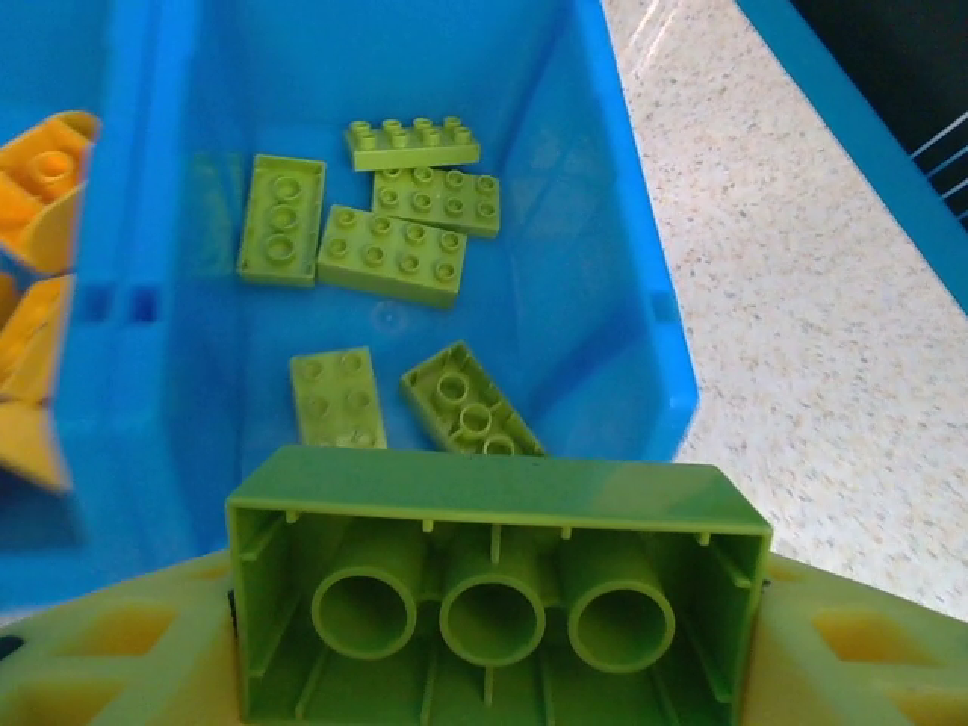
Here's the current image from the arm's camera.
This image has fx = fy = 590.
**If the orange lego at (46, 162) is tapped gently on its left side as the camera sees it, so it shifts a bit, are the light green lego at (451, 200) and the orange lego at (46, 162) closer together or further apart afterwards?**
closer together

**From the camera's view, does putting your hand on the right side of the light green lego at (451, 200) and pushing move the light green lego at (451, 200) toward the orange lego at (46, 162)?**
yes

